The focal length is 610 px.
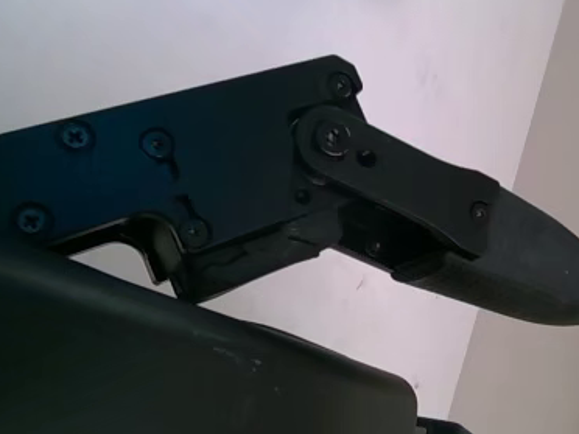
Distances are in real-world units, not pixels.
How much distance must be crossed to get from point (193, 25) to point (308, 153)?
0.194 m

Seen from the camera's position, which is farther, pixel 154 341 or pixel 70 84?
pixel 70 84

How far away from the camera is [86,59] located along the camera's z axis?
8.93 inches

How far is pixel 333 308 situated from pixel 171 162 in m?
0.278

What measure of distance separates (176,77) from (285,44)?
0.220ft

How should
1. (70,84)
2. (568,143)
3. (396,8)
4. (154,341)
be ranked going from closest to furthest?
(154,341) → (70,84) → (396,8) → (568,143)

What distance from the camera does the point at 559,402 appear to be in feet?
1.435

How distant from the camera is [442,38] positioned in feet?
1.330

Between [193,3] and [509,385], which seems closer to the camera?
[193,3]

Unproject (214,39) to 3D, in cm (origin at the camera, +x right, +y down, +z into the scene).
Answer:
(-3.1, -7.5, 26.7)

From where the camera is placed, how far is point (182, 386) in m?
0.065

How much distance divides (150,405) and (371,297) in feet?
1.045

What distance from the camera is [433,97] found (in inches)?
16.06

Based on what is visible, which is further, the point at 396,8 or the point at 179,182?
the point at 396,8

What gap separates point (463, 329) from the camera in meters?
0.478

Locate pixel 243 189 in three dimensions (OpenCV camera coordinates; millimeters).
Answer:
(-6, -4, 80)

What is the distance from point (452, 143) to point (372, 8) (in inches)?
5.19

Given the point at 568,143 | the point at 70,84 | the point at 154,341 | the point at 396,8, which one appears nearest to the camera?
the point at 154,341

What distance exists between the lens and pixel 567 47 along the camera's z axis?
1.759 ft

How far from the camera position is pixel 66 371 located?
0.059m

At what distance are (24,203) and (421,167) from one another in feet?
0.170

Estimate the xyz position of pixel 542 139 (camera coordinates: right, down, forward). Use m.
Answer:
(0.224, -0.069, 0.520)

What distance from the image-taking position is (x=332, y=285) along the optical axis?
342 mm
